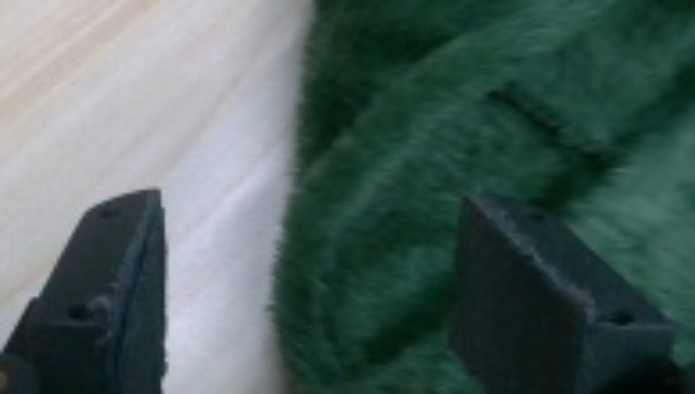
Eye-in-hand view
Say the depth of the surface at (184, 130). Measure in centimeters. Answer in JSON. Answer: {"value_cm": 17.5}
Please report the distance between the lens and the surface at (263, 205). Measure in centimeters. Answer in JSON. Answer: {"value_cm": 16.7}
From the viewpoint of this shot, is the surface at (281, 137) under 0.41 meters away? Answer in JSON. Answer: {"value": true}
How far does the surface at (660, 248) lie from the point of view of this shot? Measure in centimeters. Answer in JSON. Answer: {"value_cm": 13.0}
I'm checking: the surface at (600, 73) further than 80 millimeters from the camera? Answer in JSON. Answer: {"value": true}
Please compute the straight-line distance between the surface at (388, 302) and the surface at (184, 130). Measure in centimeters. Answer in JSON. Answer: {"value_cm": 6.3}
